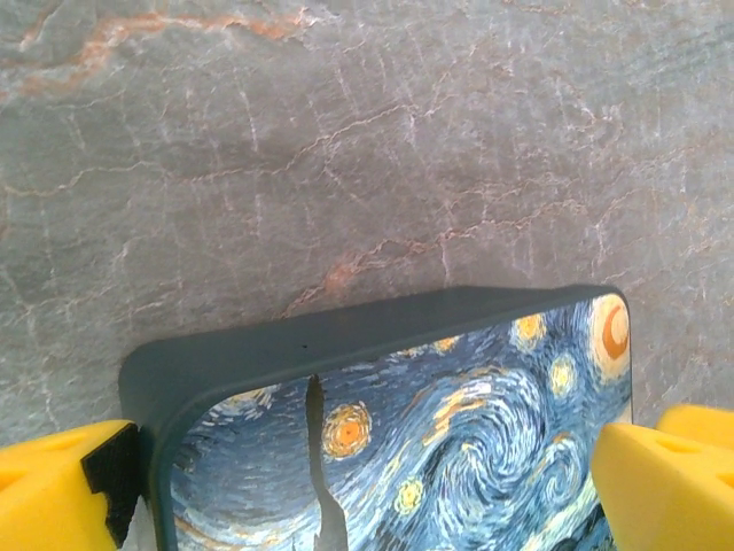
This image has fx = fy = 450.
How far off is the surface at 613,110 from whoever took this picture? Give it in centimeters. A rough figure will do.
32 centimeters, roughly.
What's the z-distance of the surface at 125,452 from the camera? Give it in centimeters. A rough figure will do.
Looks like 9 centimeters.
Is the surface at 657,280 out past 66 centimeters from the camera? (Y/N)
N
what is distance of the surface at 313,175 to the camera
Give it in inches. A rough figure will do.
Roughly 7 inches.
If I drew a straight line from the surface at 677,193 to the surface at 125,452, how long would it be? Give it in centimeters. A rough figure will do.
I'd say 44 centimeters.
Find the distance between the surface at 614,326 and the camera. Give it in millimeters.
The surface at 614,326 sits about 167 millimeters away.
